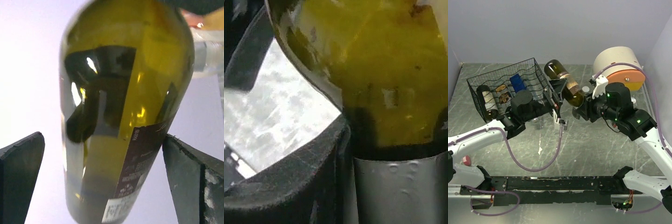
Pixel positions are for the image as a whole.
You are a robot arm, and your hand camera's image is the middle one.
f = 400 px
In this image, the depth of the spot at pixel (318, 60) is roughly 99 mm.
A string stretched from the spot at pixel (424, 71) to the spot at pixel (293, 163) would measure 37 mm.
The spot at pixel (424, 71) sits 92 mm from the camera.
The spot at pixel (293, 163) appears at a camera distance of 99 mm.
From the viewpoint of this photo, the spot at pixel (366, 87) is 99 mm away.
The spot at pixel (393, 64) appears at a camera distance of 92 mm.
The photo places the spot at pixel (342, 4) at a depth of 89 mm.
